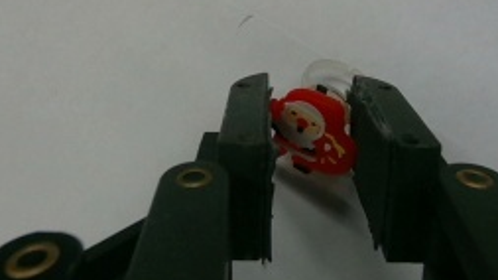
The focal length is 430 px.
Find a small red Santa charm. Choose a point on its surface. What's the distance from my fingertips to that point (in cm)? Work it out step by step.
Where the fingertips would meet: at (308, 109), depth: about 11.2 cm
Small red Santa charm: at (308, 113), depth: about 8.6 cm
Ahead = object depth - fingertip depth = 8.6 - 11.2 = -2.6 cm
Right of the fingertips: about -0.2 cm
Down from the fingertips: about -0.1 cm
Distance = sqrt(ahead^2 + right^2 + down^2) = sqrt((-2.6)^2 + (-0.2)^2 + (-0.1)^2) = 2.6 cm
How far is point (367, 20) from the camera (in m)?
0.137
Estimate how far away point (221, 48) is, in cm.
13.5
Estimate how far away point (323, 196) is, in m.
0.107
